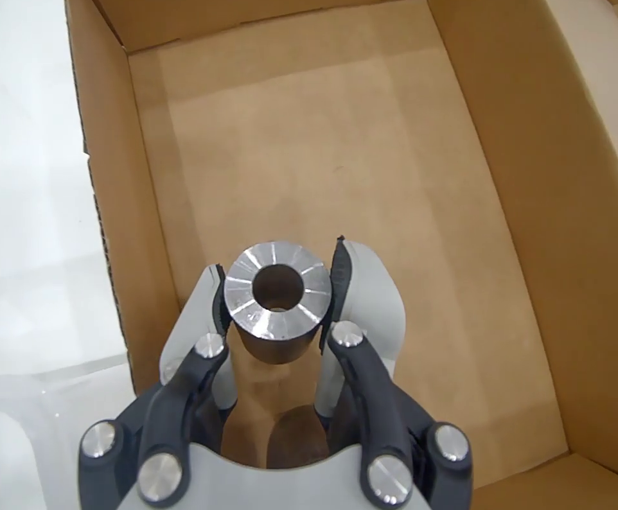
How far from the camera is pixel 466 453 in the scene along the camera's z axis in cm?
6.7

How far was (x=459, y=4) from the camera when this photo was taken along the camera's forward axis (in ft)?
0.60

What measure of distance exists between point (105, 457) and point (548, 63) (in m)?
0.22

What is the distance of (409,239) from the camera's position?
0.598ft

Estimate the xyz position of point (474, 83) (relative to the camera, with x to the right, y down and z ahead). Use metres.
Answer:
(0.099, -0.104, 0.188)

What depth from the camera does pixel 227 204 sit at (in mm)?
175

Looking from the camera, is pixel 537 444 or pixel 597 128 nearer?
pixel 597 128

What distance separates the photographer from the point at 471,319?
17.9cm

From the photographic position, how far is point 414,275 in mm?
180

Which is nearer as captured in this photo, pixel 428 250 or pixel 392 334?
pixel 392 334

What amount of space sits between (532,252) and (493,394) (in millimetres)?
84

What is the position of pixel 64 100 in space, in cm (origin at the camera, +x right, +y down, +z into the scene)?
(-15.5, -9.8, 18.0)

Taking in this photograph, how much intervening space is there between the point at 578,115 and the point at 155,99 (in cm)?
22.1

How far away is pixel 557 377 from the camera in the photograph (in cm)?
17.5

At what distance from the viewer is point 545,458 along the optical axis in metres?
0.17

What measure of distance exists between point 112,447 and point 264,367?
0.11m

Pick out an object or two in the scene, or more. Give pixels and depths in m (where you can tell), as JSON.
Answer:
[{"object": "cardboard box", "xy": [304, 131], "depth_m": 0.186}, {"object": "metal bushing", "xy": [273, 341]}, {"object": "metal sleeve", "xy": [277, 307]}]

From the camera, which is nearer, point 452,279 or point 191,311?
point 191,311
